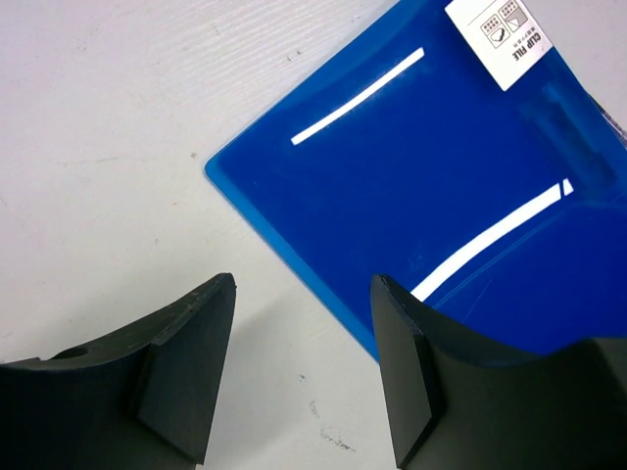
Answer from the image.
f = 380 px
lens-to-spot at pixel (100,291) distance (cm) = 21.3
the spot at pixel (123,392) depth (from camera) (cm) = 6.6
camera range gap the spot at pixel (579,164) over the spot at pixel (295,300) (cm) = 4.5
the spot at pixel (148,446) observed depth (cm) = 7.6
the spot at pixel (191,368) camera distance (cm) = 10.0
the spot at pixel (295,300) ↔ the spot at pixel (123,392) distance (cm) = 17.2
the spot at pixel (220,407) camera range (cm) = 22.6
point-to-point distance the spot at pixel (579,164)–the spot at pixel (191,368) (cm) = 30.5
